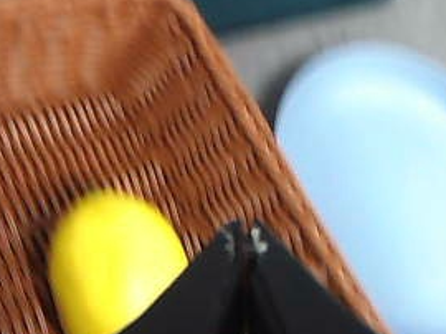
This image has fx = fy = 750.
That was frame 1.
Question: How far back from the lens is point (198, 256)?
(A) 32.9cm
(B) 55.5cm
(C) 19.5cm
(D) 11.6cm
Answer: (D) 11.6cm

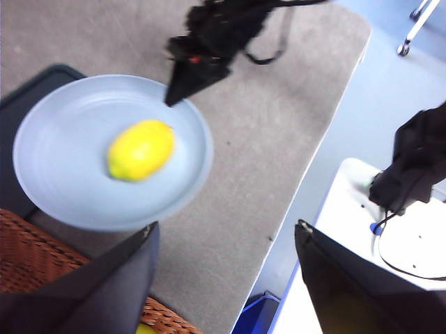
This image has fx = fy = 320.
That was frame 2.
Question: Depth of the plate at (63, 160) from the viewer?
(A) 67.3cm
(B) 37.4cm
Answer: (B) 37.4cm

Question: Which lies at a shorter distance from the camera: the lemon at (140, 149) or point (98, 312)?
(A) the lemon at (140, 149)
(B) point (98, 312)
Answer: (B) point (98, 312)

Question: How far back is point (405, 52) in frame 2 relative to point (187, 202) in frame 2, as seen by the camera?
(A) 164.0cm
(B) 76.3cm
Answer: (A) 164.0cm

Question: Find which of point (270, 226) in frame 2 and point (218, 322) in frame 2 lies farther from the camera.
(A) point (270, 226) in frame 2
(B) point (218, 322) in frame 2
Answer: (A) point (270, 226) in frame 2

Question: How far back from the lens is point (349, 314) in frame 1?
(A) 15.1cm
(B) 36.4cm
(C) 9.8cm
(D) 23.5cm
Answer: (C) 9.8cm

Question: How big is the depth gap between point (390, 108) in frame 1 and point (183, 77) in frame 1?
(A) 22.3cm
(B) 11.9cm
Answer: (B) 11.9cm

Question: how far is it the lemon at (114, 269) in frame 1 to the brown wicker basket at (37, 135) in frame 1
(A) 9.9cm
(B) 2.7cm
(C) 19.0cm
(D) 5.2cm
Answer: (A) 9.9cm

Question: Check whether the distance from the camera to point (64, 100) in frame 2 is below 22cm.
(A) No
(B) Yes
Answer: (A) No

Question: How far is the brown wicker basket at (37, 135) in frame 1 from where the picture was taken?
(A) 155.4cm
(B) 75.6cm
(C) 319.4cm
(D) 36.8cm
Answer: (D) 36.8cm

